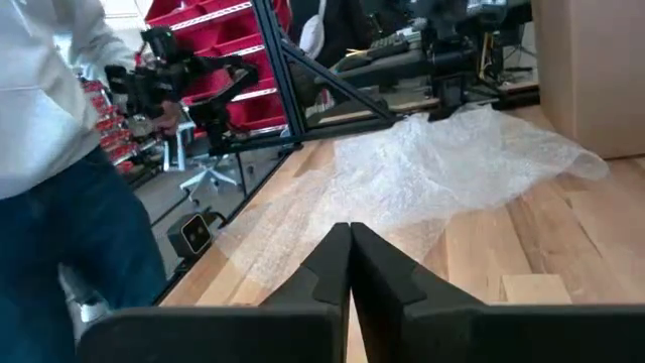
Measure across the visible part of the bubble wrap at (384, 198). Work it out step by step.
Real size ≈ 48.4 cm
Opposite edges: (224, 252), (563, 138)
Size in pixels = √((563 − 224)² + (252 − 138)²) = 358 px
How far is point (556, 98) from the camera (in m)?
0.464
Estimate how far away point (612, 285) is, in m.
0.250
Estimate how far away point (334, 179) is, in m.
0.556
